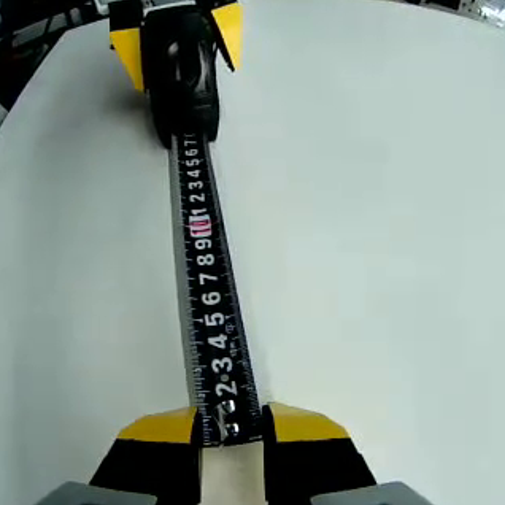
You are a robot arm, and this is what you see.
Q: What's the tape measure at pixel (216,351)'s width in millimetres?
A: ~23 mm
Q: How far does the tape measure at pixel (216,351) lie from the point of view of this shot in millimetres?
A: ~131 mm
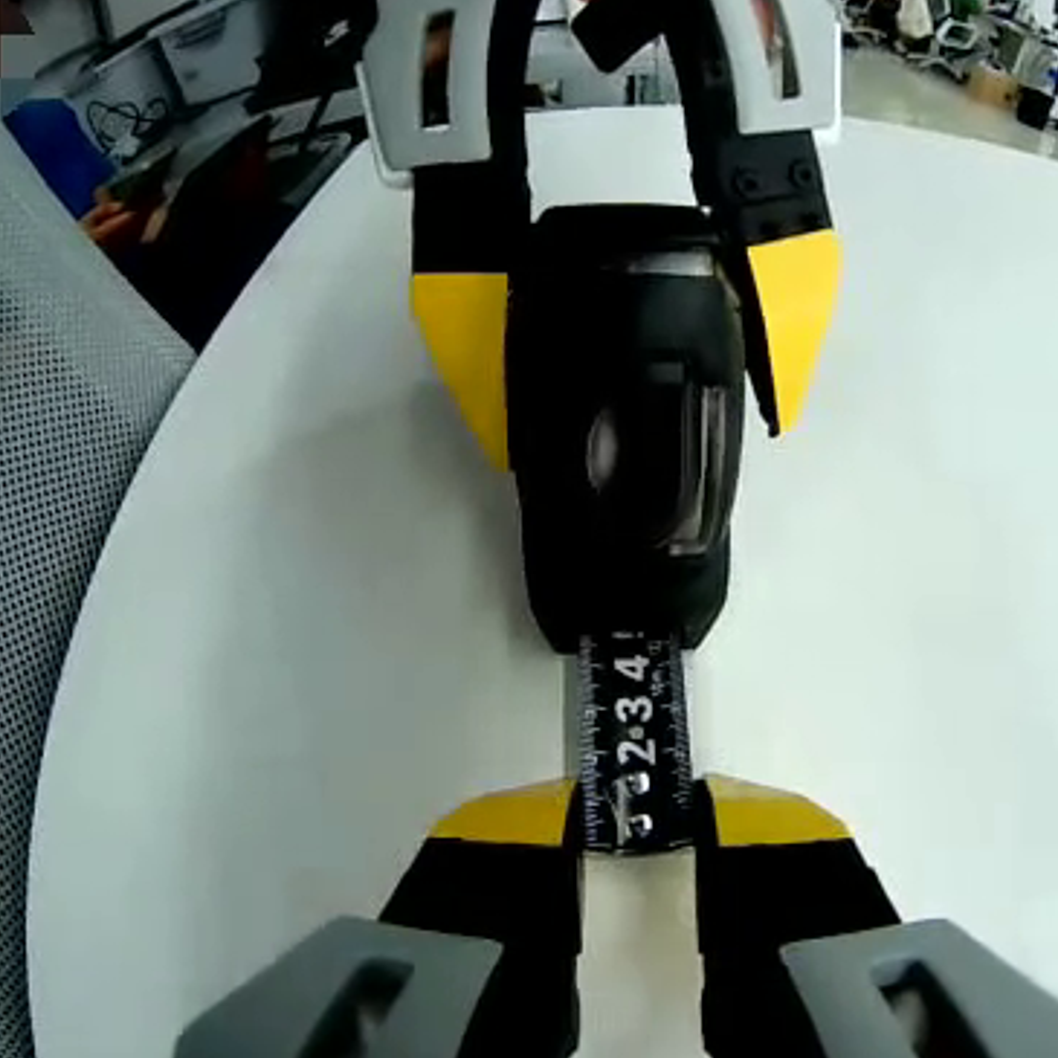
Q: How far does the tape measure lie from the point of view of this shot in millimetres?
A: ~124 mm
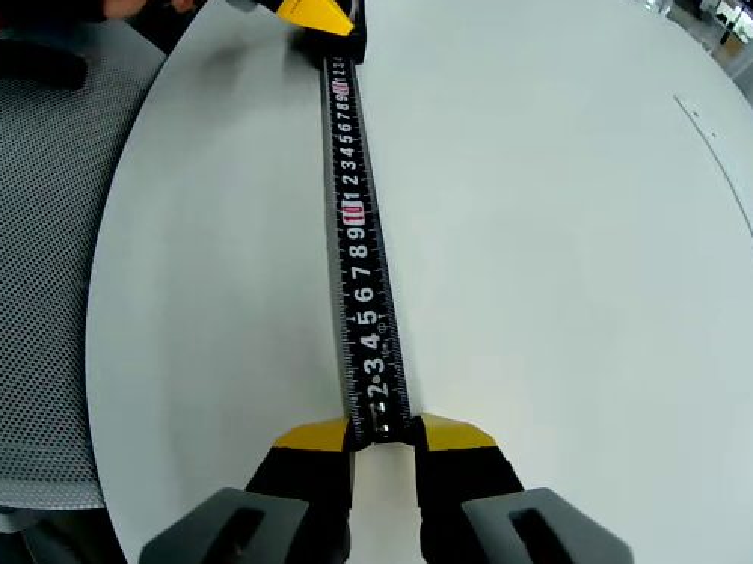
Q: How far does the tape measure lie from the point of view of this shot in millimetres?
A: ~115 mm
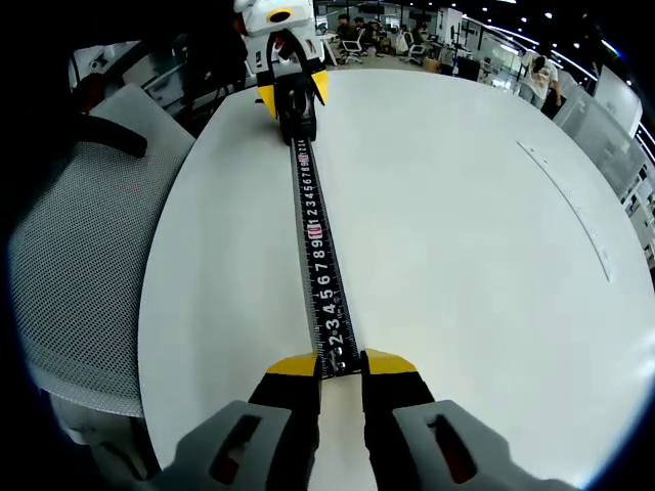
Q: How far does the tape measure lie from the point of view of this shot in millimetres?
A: ~129 mm
